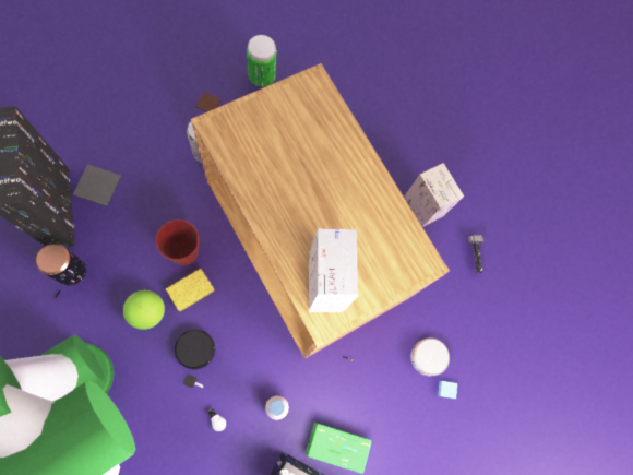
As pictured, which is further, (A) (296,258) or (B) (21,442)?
(A) (296,258)

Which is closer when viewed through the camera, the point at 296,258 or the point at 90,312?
the point at 296,258

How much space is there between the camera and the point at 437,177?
49.03 inches

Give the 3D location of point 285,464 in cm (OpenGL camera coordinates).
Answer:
(-5.6, -41.3, -100.0)

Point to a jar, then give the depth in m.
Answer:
(261, 60), 1.320 m

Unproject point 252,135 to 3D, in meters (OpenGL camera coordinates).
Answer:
(-0.121, 0.193, -1.052)

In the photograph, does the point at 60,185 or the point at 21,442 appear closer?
the point at 21,442

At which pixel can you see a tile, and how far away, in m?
(207, 102), 1.403 m

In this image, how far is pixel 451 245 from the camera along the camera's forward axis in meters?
1.36

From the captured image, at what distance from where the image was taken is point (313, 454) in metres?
1.12

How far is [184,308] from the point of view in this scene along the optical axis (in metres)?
1.25

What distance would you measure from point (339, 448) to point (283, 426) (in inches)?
5.71

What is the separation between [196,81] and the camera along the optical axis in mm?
1420

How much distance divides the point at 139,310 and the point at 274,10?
876mm

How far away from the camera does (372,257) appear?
39.67 inches

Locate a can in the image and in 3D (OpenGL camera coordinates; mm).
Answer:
(60, 264), at (-519, -56, -1141)

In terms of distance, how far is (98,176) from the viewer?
132.2 cm

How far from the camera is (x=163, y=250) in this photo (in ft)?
3.99

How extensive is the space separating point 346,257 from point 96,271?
696mm

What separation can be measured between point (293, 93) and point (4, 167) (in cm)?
54.0

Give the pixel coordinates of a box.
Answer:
[26, 178]
